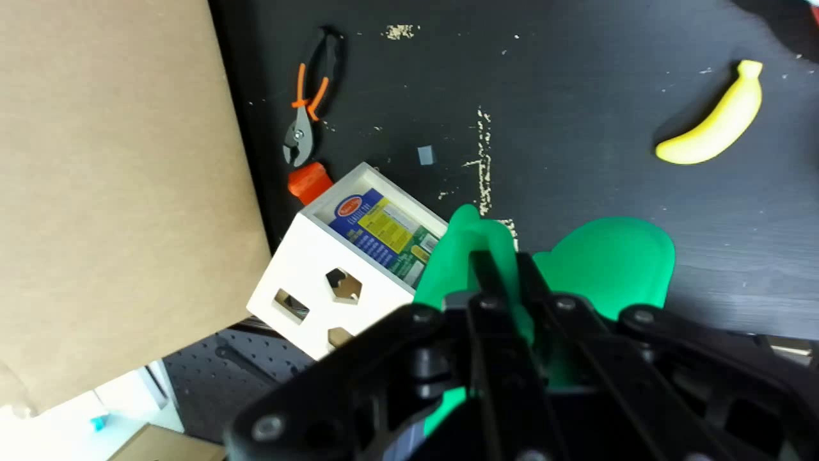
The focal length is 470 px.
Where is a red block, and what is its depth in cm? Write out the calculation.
Position in the image: (310, 182)
Opposite edges: (292, 194), (325, 169)
Size in pixels = sqrt((325 - 292)^2 + (194 - 169)^2) = 41 px
Actual size ≈ 4.9 cm
Depth = focal length * actual size / size in pixels = 470 * 4.9 / 41 = 56.2 cm
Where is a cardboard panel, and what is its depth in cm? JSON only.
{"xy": [128, 161], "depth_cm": 43.9}
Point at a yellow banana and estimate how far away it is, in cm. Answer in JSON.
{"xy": [716, 125], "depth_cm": 38.7}
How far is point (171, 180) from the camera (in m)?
0.475
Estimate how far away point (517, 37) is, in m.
0.425
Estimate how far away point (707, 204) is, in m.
0.438
